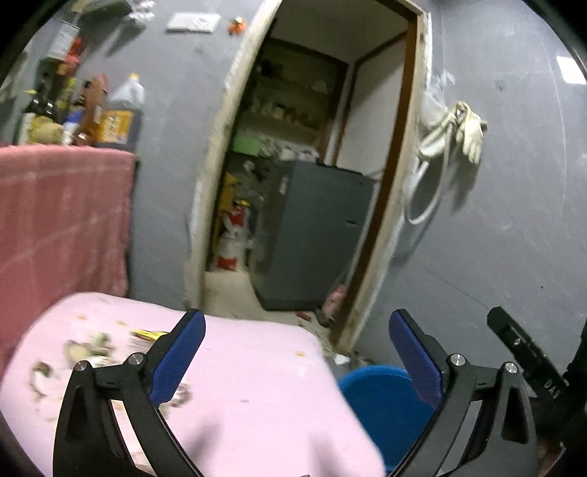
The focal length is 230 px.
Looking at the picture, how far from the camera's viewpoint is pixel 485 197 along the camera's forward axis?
55.3 centimetres

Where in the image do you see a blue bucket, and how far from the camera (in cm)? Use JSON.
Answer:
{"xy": [378, 396], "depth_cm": 43.2}

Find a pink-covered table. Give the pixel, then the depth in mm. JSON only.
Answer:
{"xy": [257, 385], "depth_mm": 237}

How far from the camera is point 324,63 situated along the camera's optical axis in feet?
5.371

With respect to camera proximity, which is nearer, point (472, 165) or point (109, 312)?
point (109, 312)

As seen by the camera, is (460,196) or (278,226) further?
(278,226)

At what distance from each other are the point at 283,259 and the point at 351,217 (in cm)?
44.7

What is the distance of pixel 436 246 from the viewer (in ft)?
2.503

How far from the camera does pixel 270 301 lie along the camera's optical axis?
126.4 cm

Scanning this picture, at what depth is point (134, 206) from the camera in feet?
1.863

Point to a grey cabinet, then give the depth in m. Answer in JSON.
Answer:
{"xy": [316, 235], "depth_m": 1.192}

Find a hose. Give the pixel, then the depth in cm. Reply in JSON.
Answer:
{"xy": [445, 165], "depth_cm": 65.4}

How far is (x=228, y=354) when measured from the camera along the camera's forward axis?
0.913 feet

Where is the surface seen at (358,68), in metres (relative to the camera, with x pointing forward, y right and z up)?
(1.518, 0.589, 1.633)

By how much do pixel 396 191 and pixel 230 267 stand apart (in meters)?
1.270

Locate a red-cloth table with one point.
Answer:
[62,213]

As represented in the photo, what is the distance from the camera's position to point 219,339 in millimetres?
302

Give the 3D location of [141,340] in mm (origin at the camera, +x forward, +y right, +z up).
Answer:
(199, -176, -107)

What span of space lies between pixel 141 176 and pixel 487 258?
1.125 meters

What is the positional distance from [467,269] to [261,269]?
1075 millimetres

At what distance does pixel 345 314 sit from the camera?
1.050 metres

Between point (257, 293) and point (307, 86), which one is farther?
point (307, 86)

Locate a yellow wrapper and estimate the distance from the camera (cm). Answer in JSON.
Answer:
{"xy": [147, 334], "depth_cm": 20.9}
